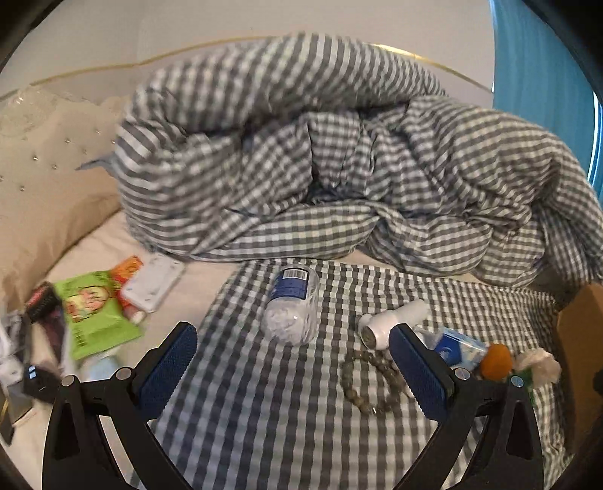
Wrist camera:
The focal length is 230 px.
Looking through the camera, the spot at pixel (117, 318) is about 22.3 centimeters away.
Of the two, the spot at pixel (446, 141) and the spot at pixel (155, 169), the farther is the spot at pixel (446, 141).
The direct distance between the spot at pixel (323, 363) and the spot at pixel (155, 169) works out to 28.2 centimeters.
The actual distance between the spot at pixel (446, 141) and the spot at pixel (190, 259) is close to 46.3 centimeters.
